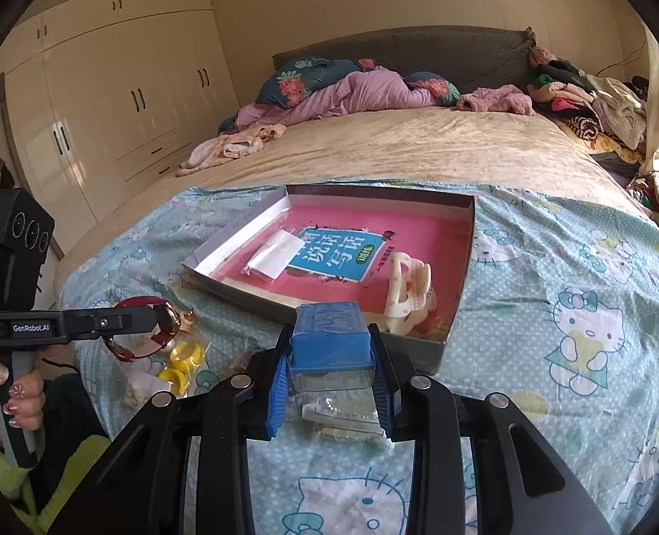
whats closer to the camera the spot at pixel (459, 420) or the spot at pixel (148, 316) the spot at pixel (459, 420)
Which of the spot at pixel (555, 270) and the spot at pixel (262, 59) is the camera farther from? the spot at pixel (262, 59)
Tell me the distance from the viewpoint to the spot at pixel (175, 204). approx. 61.8 centimetres
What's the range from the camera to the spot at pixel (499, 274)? approx. 22.9 centimetres
